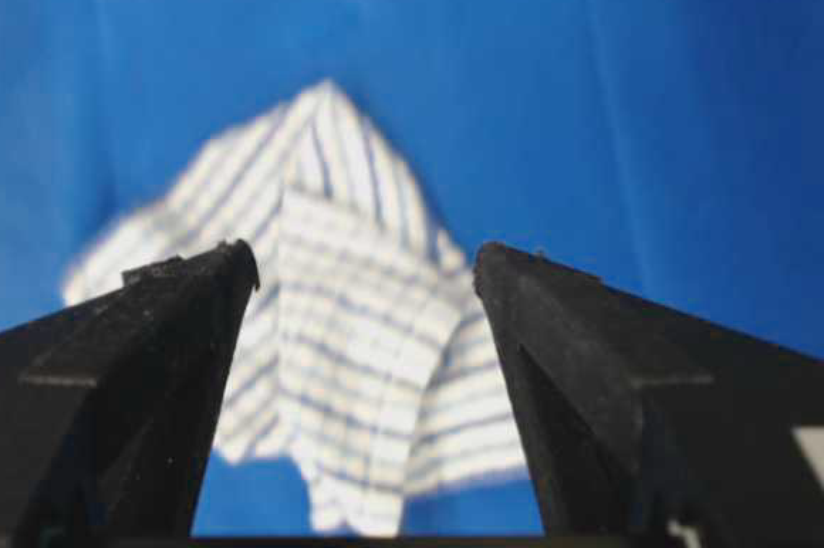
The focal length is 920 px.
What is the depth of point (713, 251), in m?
0.500
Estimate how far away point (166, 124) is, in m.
0.497
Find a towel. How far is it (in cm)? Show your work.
Location: (354, 305)
Edges: (183, 174), (459, 488)
Size in the image = √((459 - 183)² + (488 - 174)²) = 418 px
True size ≈ 21.5 cm
Depth = focal length × true size / size in the image = 920 × 21.5 / 418 = 47.3 cm
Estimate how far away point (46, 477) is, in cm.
7.7
